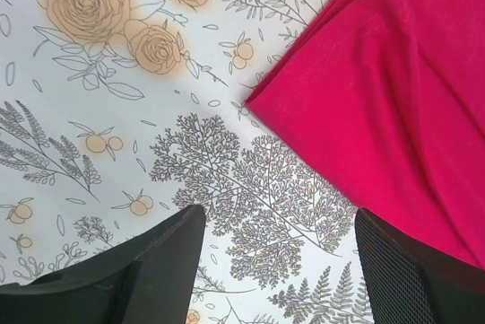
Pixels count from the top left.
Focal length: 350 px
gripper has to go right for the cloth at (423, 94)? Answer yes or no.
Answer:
yes
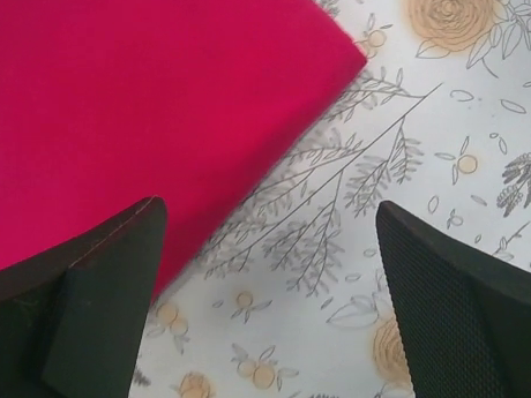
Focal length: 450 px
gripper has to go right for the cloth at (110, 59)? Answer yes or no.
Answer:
no
